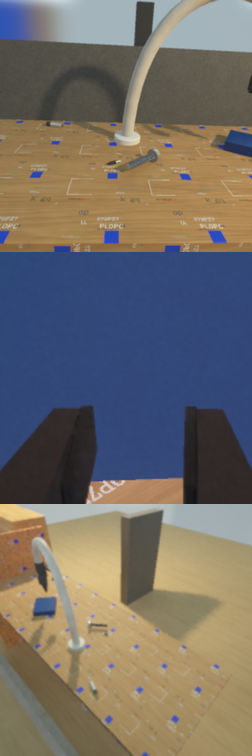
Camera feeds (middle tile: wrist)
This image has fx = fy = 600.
How far from the camera would you say the box @ 169,266 is? A rough figure will do. 177 mm
How far from the camera would you say the spot at pixel 161,258 is? A rough figure will do. 176 mm
How far from the camera would you say the spot at pixel 38,329 is? A rough figure will do. 193 mm
How far from the camera would you say the spot at pixel 179,463 is? A rough figure will do. 222 mm
